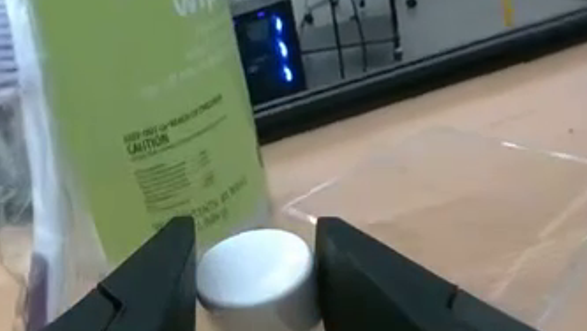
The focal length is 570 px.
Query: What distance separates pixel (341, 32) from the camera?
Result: 307.8 cm
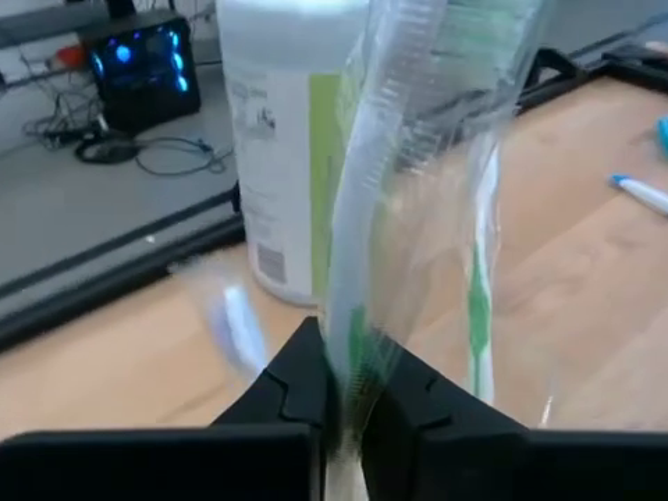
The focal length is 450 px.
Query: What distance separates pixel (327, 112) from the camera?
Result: 23.5 cm
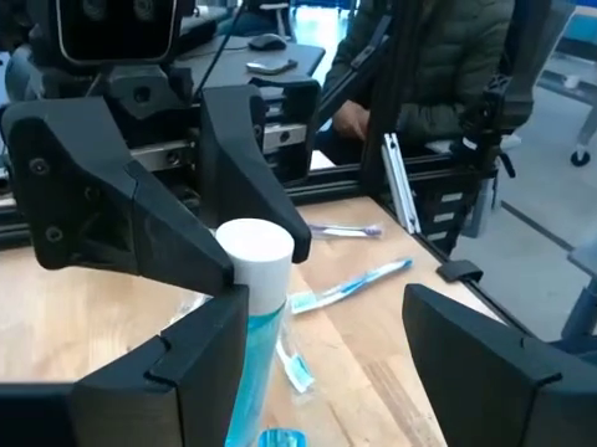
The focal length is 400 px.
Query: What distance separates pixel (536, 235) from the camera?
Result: 202.9 cm
